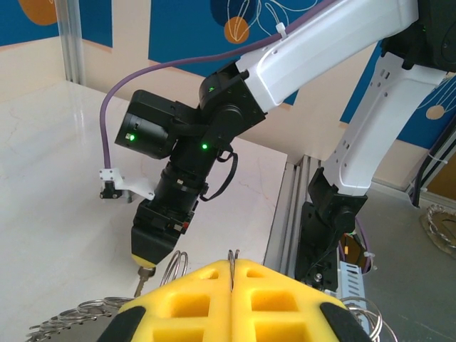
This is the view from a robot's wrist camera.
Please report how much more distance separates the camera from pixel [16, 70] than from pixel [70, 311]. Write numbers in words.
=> thirty-four centimetres
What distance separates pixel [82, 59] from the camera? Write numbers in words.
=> eighty-three centimetres
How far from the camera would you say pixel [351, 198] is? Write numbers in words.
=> forty-three centimetres
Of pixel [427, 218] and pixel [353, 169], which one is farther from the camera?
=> pixel [427, 218]
